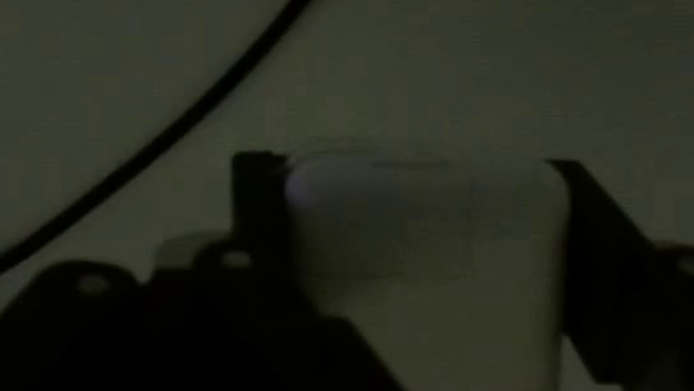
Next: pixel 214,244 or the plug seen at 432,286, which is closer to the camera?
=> pixel 214,244
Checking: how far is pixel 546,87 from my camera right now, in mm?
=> 220 mm
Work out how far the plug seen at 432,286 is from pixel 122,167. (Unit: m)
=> 0.084 m
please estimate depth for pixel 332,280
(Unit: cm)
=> 14.8 cm
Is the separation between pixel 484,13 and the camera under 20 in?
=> yes
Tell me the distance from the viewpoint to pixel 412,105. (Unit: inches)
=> 8.4 in
